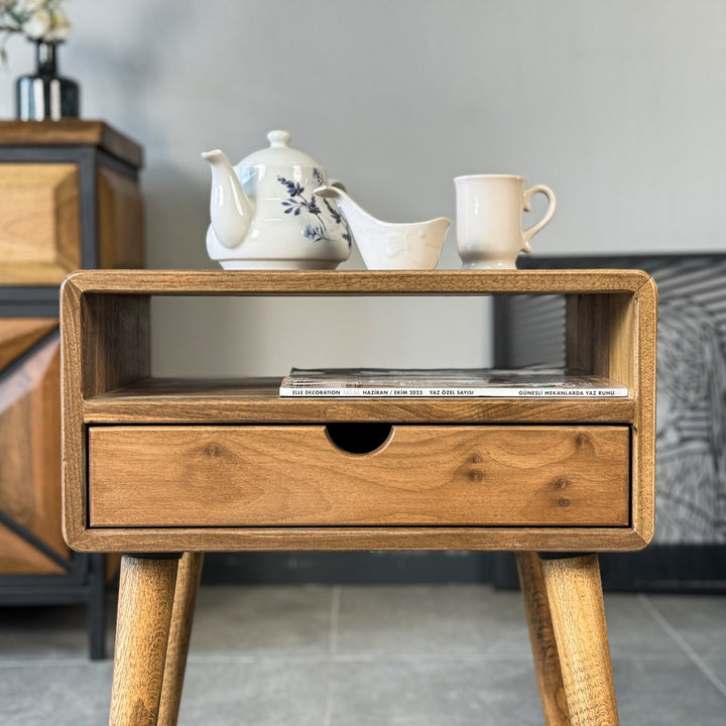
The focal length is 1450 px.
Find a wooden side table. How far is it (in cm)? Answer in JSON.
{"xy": [344, 496], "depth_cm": 120.1}
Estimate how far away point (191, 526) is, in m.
1.20
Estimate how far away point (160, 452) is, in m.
1.20
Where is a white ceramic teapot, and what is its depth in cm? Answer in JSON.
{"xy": [274, 212], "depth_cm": 128.3}
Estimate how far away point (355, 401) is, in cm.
119.4
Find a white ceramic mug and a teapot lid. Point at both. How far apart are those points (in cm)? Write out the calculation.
White ceramic mug: at (495, 219), depth: about 126.2 cm
Teapot lid: at (278, 153), depth: about 131.5 cm
Gap across the image: about 20.2 cm
Depth gap = 131.5 - 126.2 = 5.3 cm
Total distance = sqrt(gap across the image^2 + depth gap^2) = sqrt(20.2^2 + 5.3^2) = 20.9 cm
